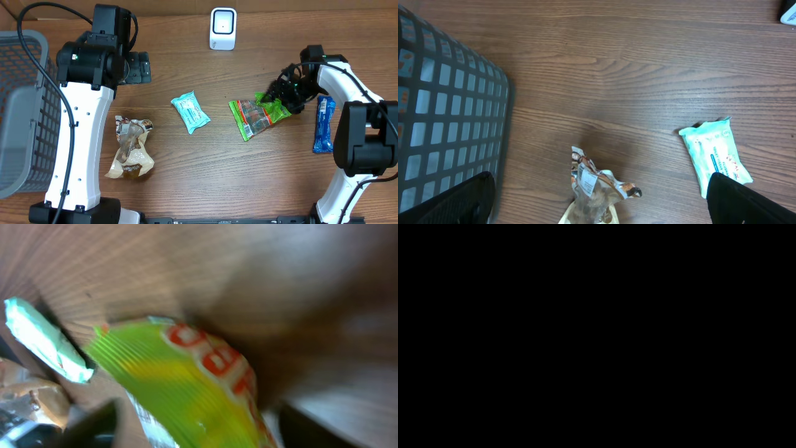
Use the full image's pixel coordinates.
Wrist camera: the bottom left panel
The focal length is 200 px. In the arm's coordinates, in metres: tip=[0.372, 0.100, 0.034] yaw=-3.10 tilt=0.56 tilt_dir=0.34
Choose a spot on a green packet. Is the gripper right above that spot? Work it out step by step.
Green packet: pixel (185, 379)
Going straight down, the gripper lands at: (233, 357)
Error right in the image ~ -0.002 m
Error up in the image ~ 0.022 m (measured parallel to the ground, though from here the point appears below the landing spot)
Image right, in the arm's axes = (cos(yaw), sin(yaw)) = (cos(-3.10), sin(-3.10)) = (-0.999, -0.042)
Image up, in the arm's axes = (-sin(yaw), cos(yaw)) = (0.042, -0.999)
Move = error right * image right + error up * image up = -0.002 * (-0.999, -0.042) + 0.022 * (0.042, -0.999) = (0.003, -0.022) m
New position = tip + move = (0.372, 0.100) + (0.003, -0.022) = (0.375, 0.078) m
Distance to move = sqrt(0.003**2 + (-0.022)**2) = 0.022 m
Lined up (within 0.02 m)? 0.022 >= 0.02, so no
